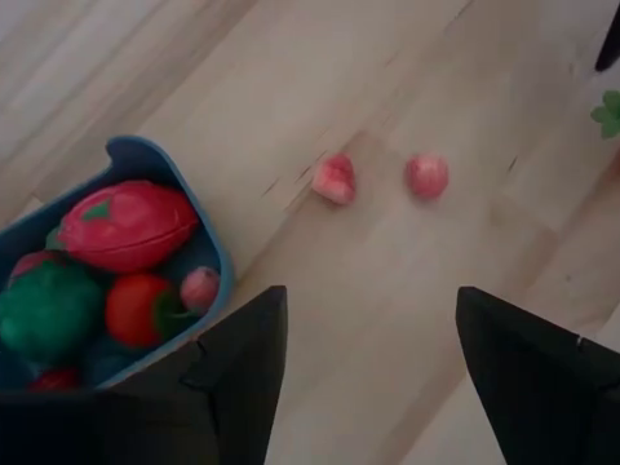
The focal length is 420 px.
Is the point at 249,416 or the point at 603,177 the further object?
the point at 603,177

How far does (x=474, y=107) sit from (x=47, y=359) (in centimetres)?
28.3

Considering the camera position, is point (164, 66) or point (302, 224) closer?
point (302, 224)

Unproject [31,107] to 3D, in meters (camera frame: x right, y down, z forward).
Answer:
(-0.181, -0.081, 0.283)

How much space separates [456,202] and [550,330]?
183 millimetres

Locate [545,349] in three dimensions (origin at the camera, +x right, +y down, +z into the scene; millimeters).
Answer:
(40, 20, 68)

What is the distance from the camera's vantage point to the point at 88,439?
0.037 m

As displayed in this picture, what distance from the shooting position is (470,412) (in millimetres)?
232

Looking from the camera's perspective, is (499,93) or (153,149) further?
(499,93)

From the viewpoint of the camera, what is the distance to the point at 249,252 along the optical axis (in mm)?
256

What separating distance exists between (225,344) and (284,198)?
19.0 cm

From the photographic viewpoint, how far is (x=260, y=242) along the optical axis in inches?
10.10

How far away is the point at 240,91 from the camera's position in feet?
0.895

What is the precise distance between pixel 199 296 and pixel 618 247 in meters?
0.244

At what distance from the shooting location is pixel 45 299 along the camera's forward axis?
0.712 ft

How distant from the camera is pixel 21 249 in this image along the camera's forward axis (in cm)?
24.4

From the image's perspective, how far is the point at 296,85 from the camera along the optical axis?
0.270 meters

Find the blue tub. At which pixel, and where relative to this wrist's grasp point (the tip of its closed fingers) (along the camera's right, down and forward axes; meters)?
(125, 168), offset (-0.112, -0.053, 0.115)
